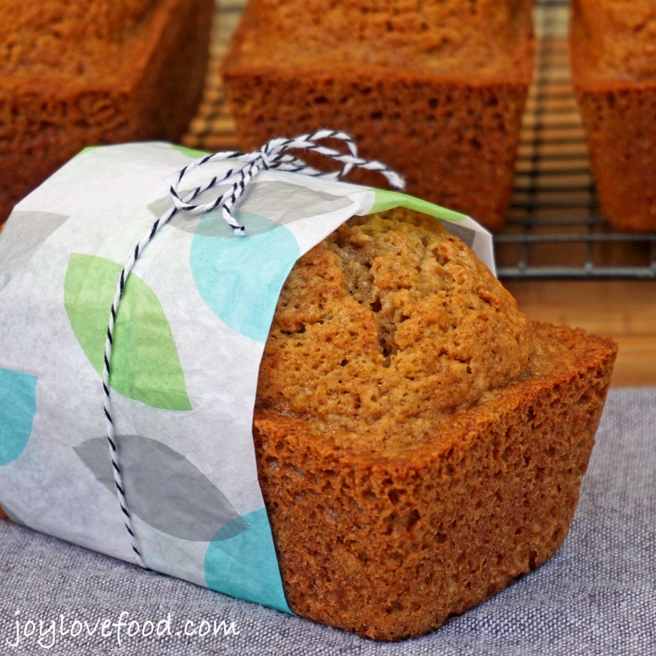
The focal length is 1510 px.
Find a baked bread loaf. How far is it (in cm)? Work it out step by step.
Location: (414, 429)
Opposite edges: (408, 635), (421, 216)
Span in the image = sqrt((421 - 408)**2 + (635 - 216)**2) = 419 px
True span ~ 10.3 cm
Distance from the camera = focal length * true span / span in the image = 1510 * 10.3 / 419 = 37.1 cm
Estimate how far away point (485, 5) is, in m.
0.522
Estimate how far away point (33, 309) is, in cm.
38.8
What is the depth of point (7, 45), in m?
0.523
